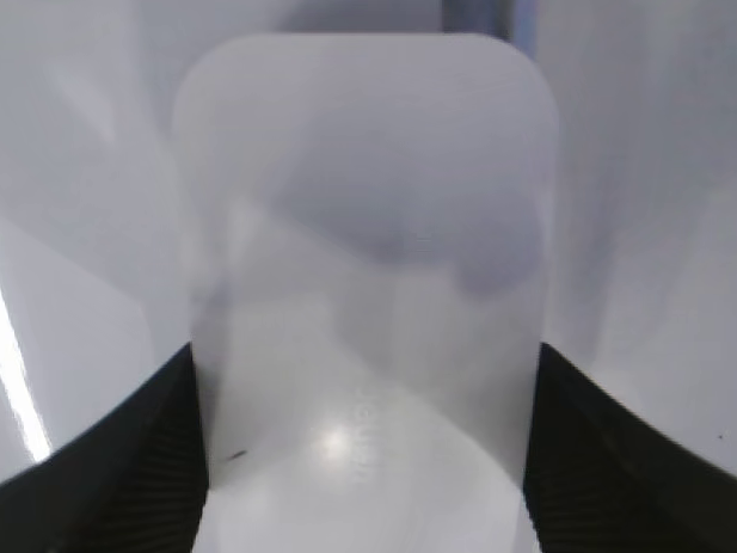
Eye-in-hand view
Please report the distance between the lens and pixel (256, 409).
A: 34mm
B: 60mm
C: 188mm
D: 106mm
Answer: D
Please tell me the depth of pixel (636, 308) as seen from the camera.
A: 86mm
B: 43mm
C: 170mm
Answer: C
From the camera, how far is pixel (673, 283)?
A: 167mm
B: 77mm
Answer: A
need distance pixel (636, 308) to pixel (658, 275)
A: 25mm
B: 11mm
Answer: B
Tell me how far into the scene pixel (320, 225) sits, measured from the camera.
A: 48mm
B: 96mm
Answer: B
